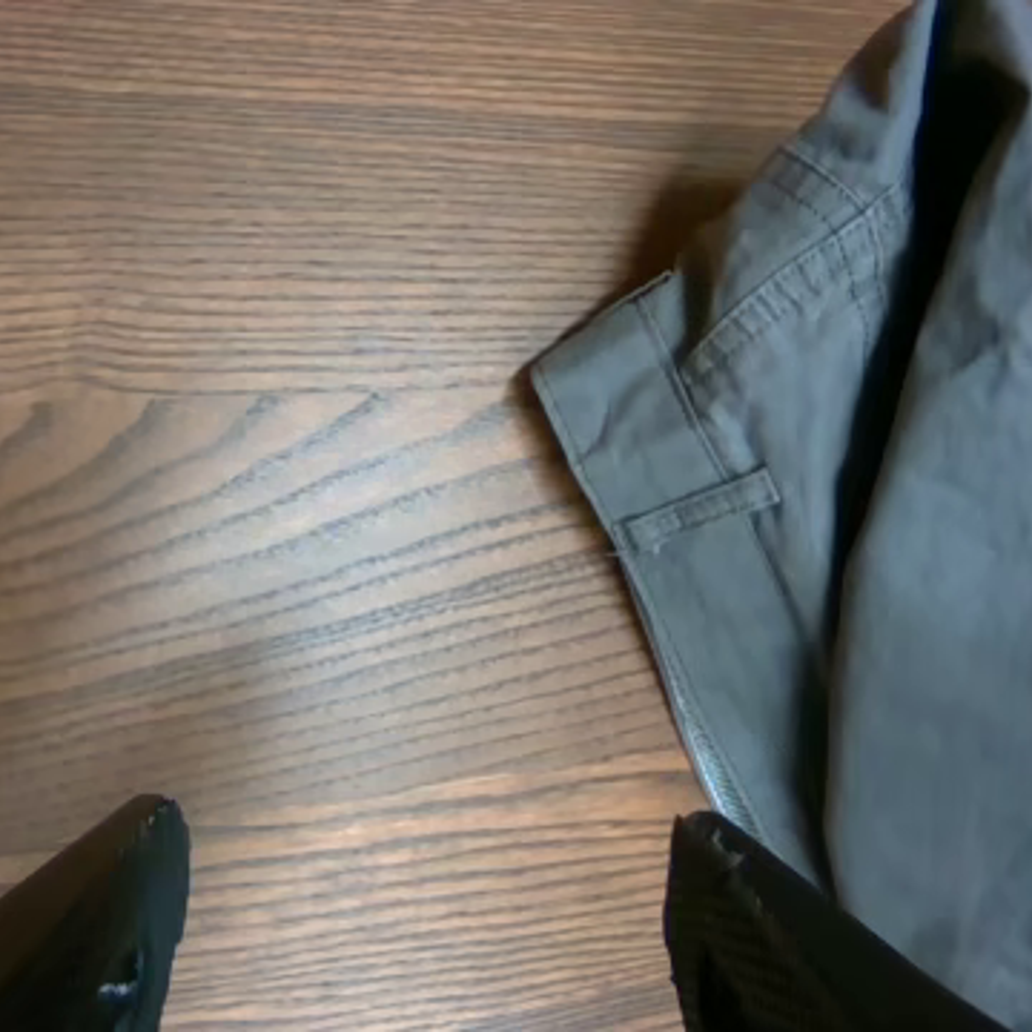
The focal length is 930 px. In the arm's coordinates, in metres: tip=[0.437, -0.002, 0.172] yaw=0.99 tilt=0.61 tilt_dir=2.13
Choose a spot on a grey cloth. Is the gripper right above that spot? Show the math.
Grey cloth: pixel (956, 419)
Spot straight below the gripper: (254, 687)
Offset right in the picture ≈ 0.165 m
Offset up in the picture ≈ 0.073 m
Picture right, in the arm's axes = (cos(yaw), sin(yaw)) = (cos(0.99), sin(0.99)) = (0.549, 0.836)
Picture up, in the arm's axes = (-sin(yaw), cos(yaw)) = (-0.836, 0.549)
Move = offset right × picture right + offset up × picture up = 0.165 × (0.549, 0.836) + 0.073 × (-0.836, 0.549) = (0.030, 0.178) m
New position = tip + move = (0.437, -0.002) + (0.030, 0.178) = (0.467, 0.176) m
Distance to move = √(0.030² + 0.178²) = 0.181 m
Lined up (within 0.02 m)? 0.181 ≥ 0.02, so no
